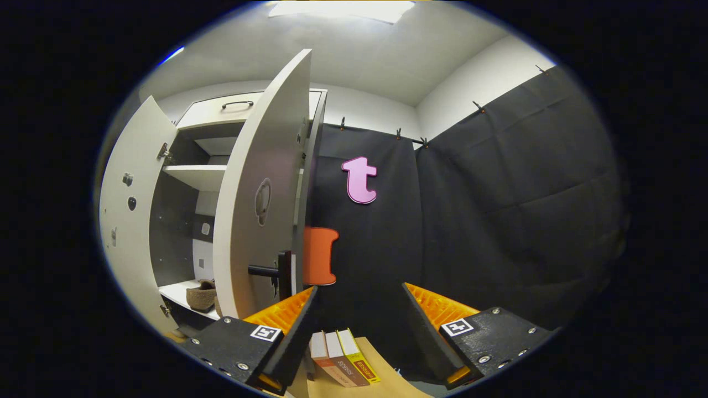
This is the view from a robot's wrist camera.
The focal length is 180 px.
Need depth of point [437, 179] from the camera.
A. 55.5 centimeters B. 92.4 centimeters
B.
So how far is point [437, 179] from point [491, 188]?
A. 37.1 centimeters B. 8.4 centimeters C. 17.6 centimeters D. 78.0 centimeters
A.
Camera-wise, point [304, 294] or point [336, 248], which is closer?
A. point [336, 248] B. point [304, 294]
B.
How far apart, point to point, are point [322, 153] and point [493, 162]?
A. 87.9 centimeters B. 159.0 centimeters C. 48.6 centimeters
A.
Which one is closer up, point [500, 195] or point [322, 153]?
A. point [500, 195] B. point [322, 153]
A.
If I'm looking through this camera, how far away is point [493, 162]?
A. 26.8 centimeters B. 56.7 centimeters C. 39.0 centimeters
B.
What is the Euclidean distance between point [336, 248] and point [304, 294]?
A. 39.2 centimeters B. 71.2 centimeters
B.
Find the distance between point [491, 188] and the camera.
A. 252.5 centimeters B. 57.7 centimeters C. 120.7 centimeters
B.
